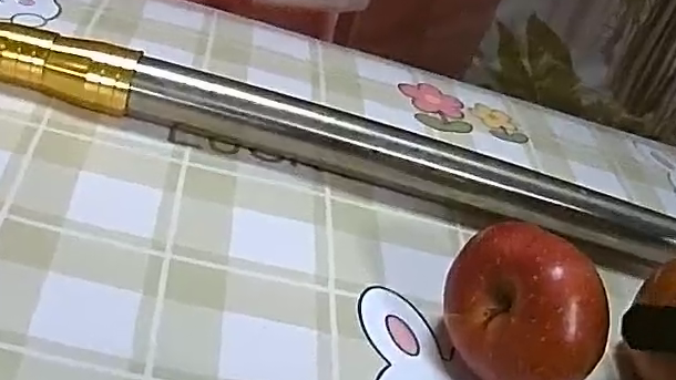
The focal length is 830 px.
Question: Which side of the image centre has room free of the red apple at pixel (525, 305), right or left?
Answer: left

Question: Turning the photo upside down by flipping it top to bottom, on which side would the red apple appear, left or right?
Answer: right

